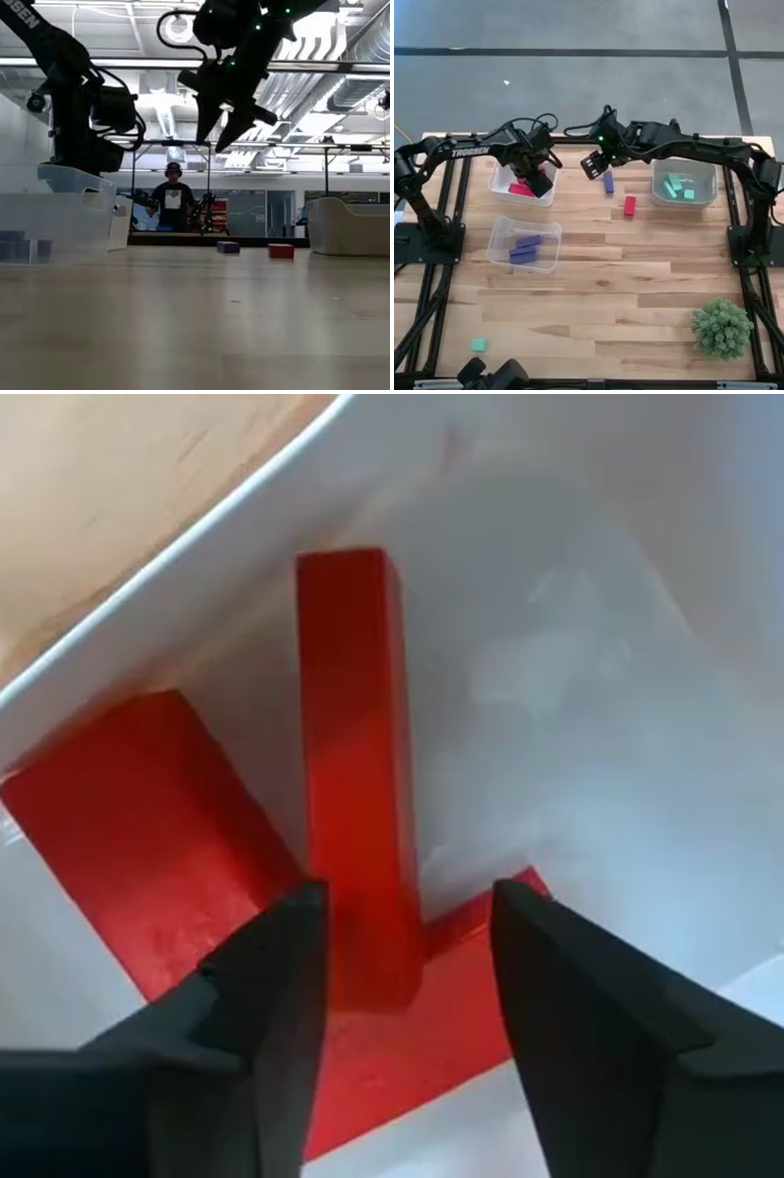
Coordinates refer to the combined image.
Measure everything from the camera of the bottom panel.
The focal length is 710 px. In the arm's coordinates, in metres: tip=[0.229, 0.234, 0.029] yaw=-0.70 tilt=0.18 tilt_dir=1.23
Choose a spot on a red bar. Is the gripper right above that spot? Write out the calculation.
Red bar: pixel (353, 721)
Where the gripper would land: (422, 890)
Error right in the picture ≈ -0.012 m
Error up in the picture ≈ 0.029 m
Picture right, in the arm's axes = (cos(yaw), sin(yaw)) = (cos(-0.70), sin(-0.70)) = (0.765, -0.644)
Picture up, in the arm's axes = (-sin(yaw), cos(yaw)) = (0.644, 0.765)
Move = error right × picture right + error up × picture up = -0.012 × (0.765, -0.644) + 0.029 × (0.644, 0.765) = (0.009, 0.030) m
Target = tip + move = (0.229, 0.234) + (0.009, 0.030) = (0.238, 0.264) m
Length of the move = √(0.009² + 0.030²) = 0.031 m
Lined up (within 0.02 m)? 0.031 ≥ 0.02, so no
